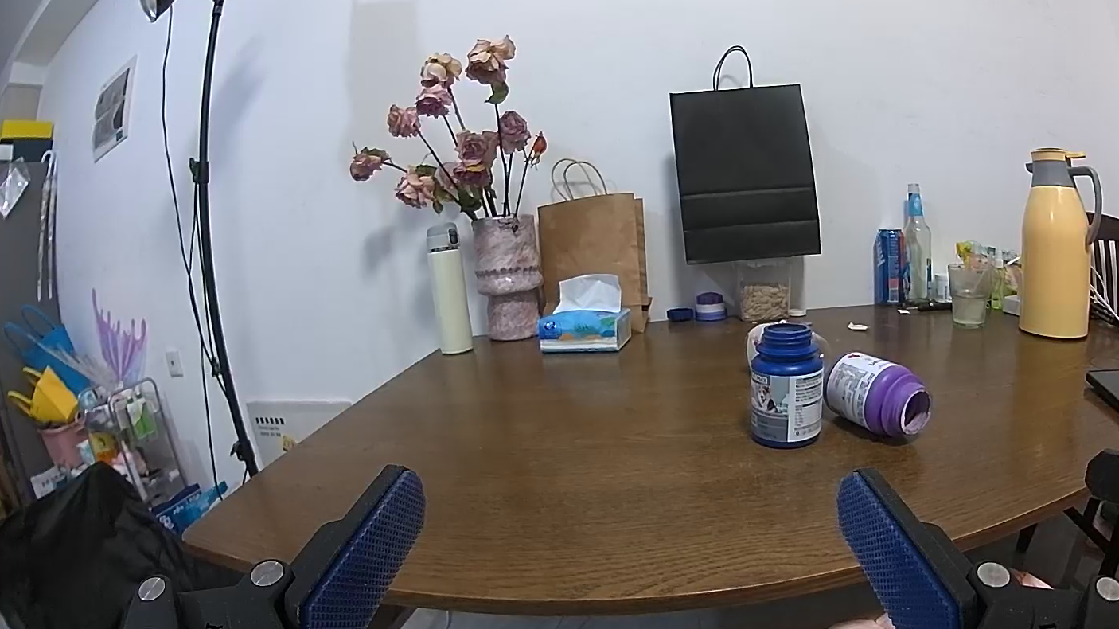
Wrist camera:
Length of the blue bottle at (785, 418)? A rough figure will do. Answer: In real life, the blue bottle at (785, 418) is about 10 centimeters long.
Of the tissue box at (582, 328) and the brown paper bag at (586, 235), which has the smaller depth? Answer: Of the brown paper bag at (586, 235) and the tissue box at (582, 328), the one nearer the lens is the tissue box.
